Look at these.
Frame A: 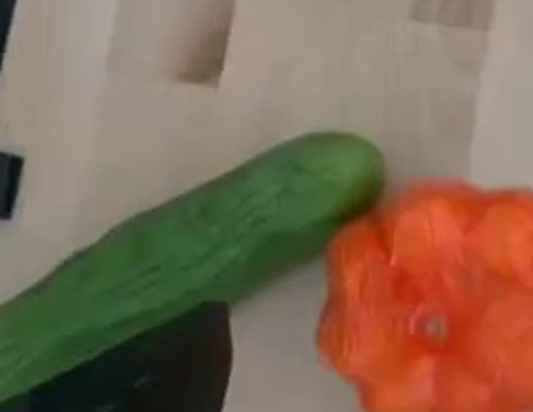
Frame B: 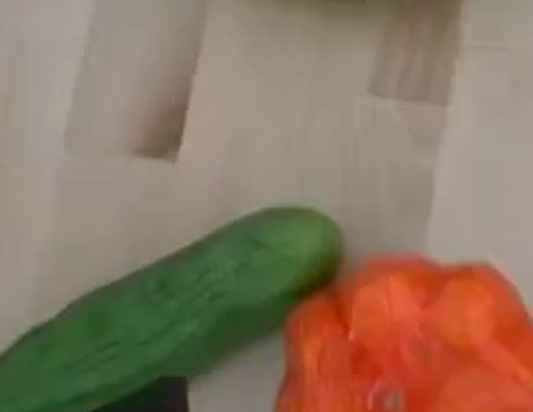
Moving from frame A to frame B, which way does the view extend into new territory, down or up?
up
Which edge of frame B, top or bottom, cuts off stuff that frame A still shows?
bottom
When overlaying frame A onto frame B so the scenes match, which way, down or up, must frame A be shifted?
down
